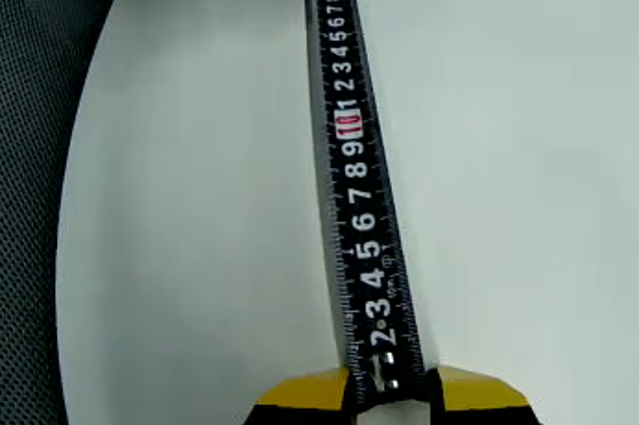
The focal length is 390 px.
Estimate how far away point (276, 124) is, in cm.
16.4
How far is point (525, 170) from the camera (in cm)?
15.4
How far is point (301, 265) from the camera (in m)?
0.141
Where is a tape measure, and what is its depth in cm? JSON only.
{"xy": [368, 268], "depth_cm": 12.7}
